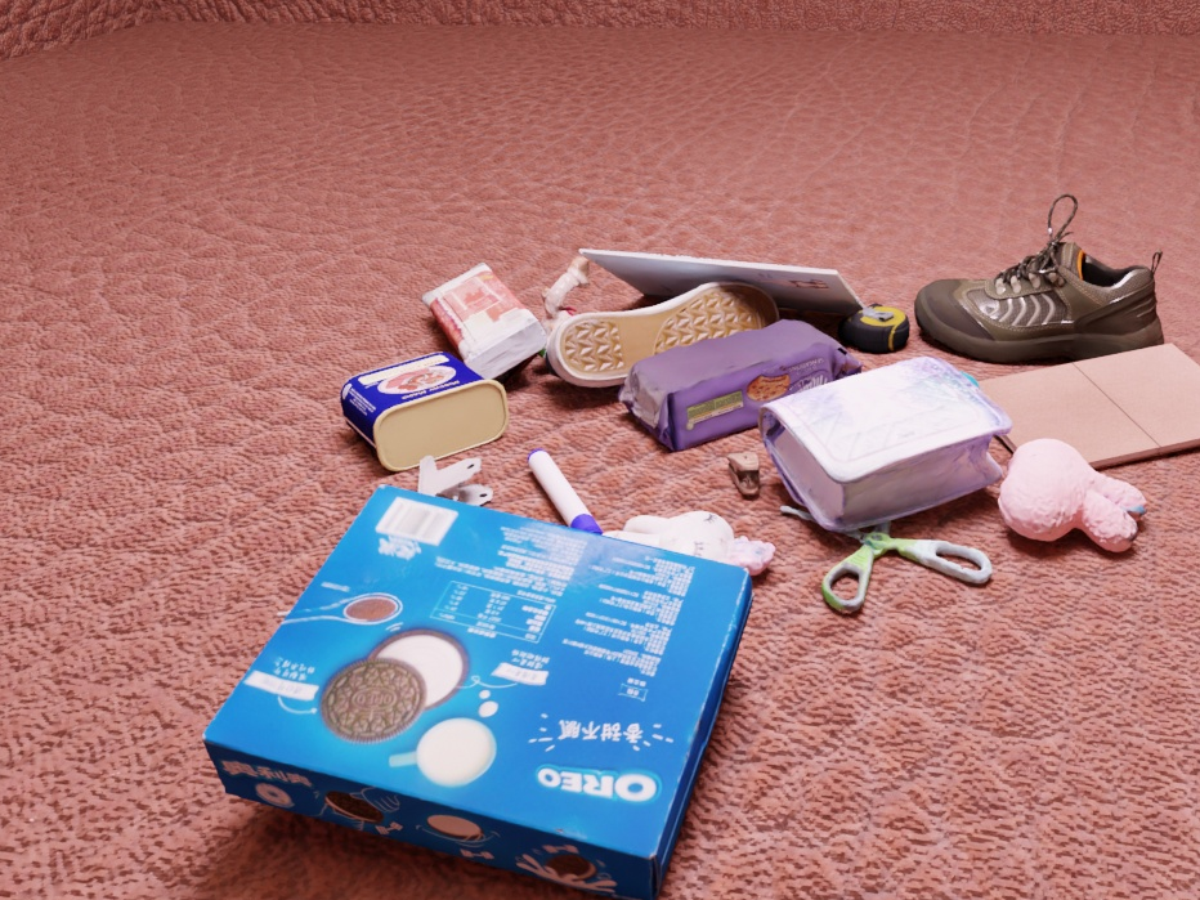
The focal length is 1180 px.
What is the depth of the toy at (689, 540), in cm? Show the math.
Edges: (630, 518), (773, 557)
Physical size ≈ 10.4 cm
Size in the image = √((773 - 630)² + (557 - 518)²) = 148 px
Distance = focal length · physical size / size in the image = 1180 · 10.4 / 148 = 82.9 cm
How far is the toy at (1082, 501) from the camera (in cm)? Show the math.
Edges: (1000, 485), (1137, 531)
Physical size ≈ 10.5 cm
Size in the image = √((1137 - 1000)² + (531 - 485)²) = 145 px
Distance = focal length · physical size / size in the image = 1180 · 10.5 / 145 = 85.4 cm
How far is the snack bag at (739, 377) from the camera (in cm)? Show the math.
Edges: (631, 413), (843, 347)
Physical size ≈ 19.4 cm
Size in the image = √((843 - 631)² + (413 - 347)²) = 222 px
Distance = focal length · physical size / size in the image = 1180 · 19.4 / 222 = 103.1 cm
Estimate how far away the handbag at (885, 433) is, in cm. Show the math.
Edges: (780, 477), (1000, 408)
Physical size ≈ 17.5 cm
Size in the image = √((1000 - 780)² + (477 - 408)²) = 231 px
Distance = focal length · physical size / size in the image = 1180 · 17.5 / 231 = 89.4 cm
